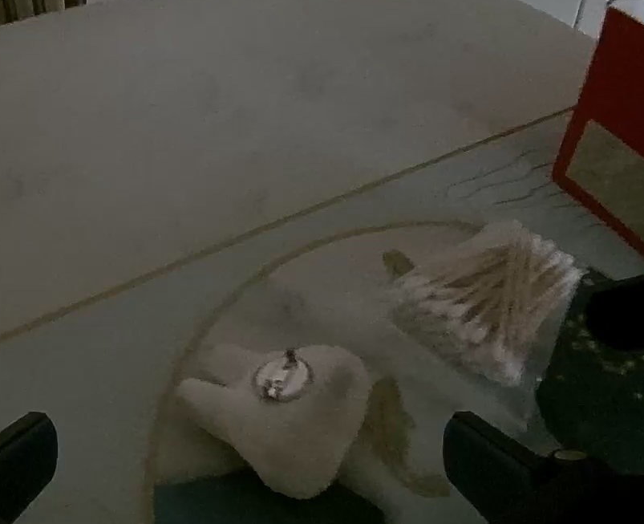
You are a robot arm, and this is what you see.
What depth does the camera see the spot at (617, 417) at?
I'd say 211 millimeters.

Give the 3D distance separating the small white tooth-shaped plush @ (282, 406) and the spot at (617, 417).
Around 137 millimeters, point to point.

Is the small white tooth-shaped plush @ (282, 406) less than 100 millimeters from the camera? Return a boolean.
False

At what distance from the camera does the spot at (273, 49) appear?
Somewhere near 390 millimeters.

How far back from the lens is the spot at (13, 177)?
263 millimeters or so.

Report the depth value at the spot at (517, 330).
I'd estimate 212 millimeters.

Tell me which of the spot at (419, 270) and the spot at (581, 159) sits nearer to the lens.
The spot at (419, 270) is nearer.

